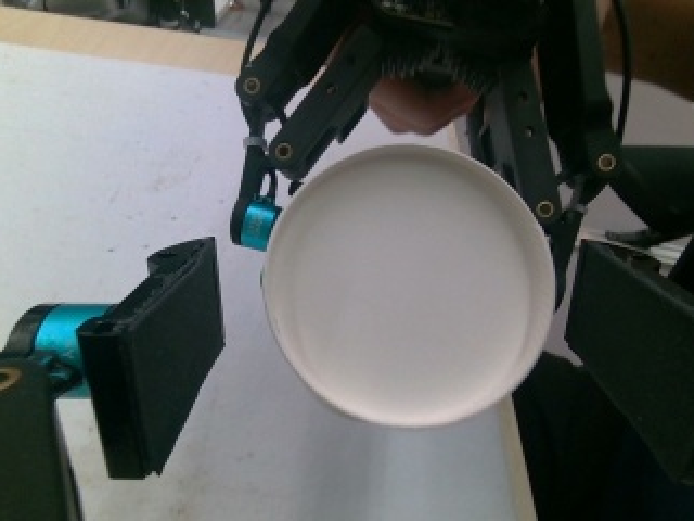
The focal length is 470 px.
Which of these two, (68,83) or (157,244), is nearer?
(157,244)

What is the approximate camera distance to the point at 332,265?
91 millimetres

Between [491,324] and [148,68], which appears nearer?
[491,324]

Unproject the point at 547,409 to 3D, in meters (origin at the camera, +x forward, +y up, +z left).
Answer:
(0.363, -0.116, -0.156)

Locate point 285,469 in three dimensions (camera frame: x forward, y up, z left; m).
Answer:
(0.210, -0.093, 0.027)

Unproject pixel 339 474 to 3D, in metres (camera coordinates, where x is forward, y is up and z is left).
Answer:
(0.211, -0.096, 0.003)

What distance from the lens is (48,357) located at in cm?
7.5

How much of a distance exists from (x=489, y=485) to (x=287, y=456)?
94mm

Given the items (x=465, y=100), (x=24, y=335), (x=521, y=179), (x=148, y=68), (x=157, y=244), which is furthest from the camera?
(x=148, y=68)

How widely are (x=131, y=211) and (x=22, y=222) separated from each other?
6.1cm

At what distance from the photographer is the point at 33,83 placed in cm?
38.6

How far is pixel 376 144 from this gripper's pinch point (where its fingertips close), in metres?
0.30

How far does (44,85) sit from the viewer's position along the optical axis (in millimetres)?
386

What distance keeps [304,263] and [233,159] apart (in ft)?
0.92

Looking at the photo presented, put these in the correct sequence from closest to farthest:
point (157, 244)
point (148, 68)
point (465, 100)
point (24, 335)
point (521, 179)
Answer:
1. point (24, 335)
2. point (521, 179)
3. point (465, 100)
4. point (157, 244)
5. point (148, 68)

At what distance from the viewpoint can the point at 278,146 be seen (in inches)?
5.56

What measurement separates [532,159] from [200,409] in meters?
0.18

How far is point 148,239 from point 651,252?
1.30m

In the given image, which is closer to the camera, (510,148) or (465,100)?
(510,148)

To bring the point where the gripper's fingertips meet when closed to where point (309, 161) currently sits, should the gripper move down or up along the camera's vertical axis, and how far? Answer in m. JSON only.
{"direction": "up", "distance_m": 0.037}

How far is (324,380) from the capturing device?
0.09m

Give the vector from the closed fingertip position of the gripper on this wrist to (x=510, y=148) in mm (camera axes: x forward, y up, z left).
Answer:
(28, 41, -38)

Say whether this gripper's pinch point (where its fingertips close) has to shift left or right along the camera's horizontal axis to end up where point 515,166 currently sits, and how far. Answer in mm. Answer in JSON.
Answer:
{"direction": "right", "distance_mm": 39}

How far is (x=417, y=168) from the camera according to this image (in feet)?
0.30

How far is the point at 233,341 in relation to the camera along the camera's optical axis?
249 mm

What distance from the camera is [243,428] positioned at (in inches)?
8.64

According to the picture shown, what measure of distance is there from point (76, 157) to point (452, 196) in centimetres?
32.5
